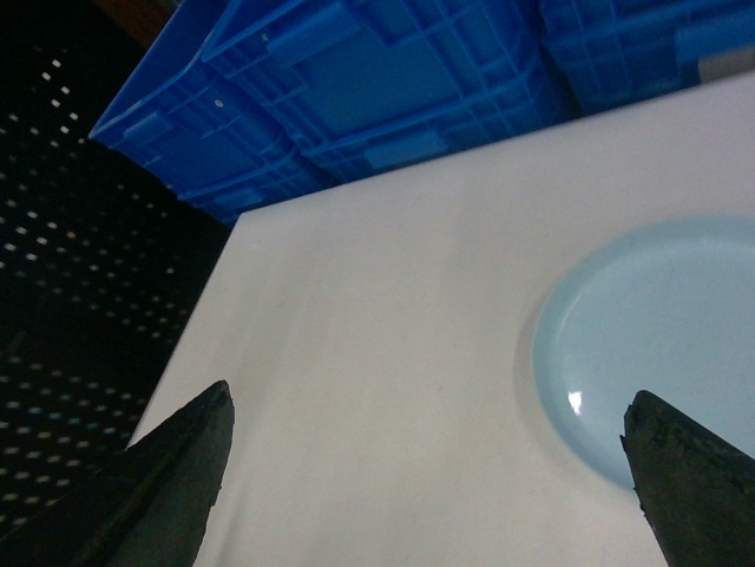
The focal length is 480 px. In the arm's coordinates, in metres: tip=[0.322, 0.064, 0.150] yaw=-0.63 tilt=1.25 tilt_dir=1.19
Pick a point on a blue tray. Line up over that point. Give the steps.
Blue tray: at (661, 343)
Spot straight below the gripper: (661, 552)
Error right in the image ≈ 0.035 m
Error up in the image ≈ 0.116 m
Image right, in the arm's axes = (cos(yaw), sin(yaw)) = (cos(-0.63), sin(-0.63)) = (0.808, -0.589)
Image up, in the arm's axes = (-sin(yaw), cos(yaw)) = (0.589, 0.808)
Move = error right × image right + error up × image up = 0.035 × (0.808, -0.589) + 0.116 × (0.589, 0.808) = (0.097, 0.073) m
New position = tip + move = (0.322, 0.064) + (0.097, 0.073) = (0.419, 0.137) m
Distance to move = √(0.097² + 0.073²) = 0.121 m
Lined up before moving (within 0.02 m)? 0.121 ≥ 0.02, so no
